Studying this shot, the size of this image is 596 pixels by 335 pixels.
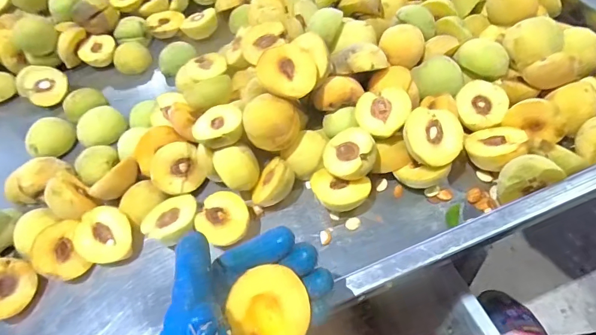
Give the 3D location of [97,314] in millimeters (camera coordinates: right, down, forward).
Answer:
(-203, 149, 407)

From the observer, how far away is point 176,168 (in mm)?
462

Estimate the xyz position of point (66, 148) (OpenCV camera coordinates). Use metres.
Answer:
(-0.314, -0.026, 0.549)

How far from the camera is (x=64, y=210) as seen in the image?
43.8cm

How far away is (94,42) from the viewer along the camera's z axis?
0.665 m

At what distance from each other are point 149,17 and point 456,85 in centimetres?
50.9

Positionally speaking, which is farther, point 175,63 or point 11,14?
point 11,14

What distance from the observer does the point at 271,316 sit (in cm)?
27.1

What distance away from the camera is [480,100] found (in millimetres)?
459

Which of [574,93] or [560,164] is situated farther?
[574,93]

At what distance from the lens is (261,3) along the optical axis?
2.035 feet

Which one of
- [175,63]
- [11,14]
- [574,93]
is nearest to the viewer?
[574,93]

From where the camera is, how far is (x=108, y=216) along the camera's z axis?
0.441 metres

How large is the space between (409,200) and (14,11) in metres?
0.768

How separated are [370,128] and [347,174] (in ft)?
0.182

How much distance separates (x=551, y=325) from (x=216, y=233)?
625mm

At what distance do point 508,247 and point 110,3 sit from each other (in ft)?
2.810

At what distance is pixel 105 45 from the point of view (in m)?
0.659

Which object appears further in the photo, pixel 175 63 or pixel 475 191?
pixel 175 63

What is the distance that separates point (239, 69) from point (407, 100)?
0.778ft

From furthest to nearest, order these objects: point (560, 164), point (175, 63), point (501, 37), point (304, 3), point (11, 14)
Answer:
point (11, 14) → point (175, 63) → point (304, 3) → point (501, 37) → point (560, 164)

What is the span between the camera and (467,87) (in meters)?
0.470

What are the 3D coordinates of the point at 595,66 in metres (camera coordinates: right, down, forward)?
(0.336, -0.115, 0.456)
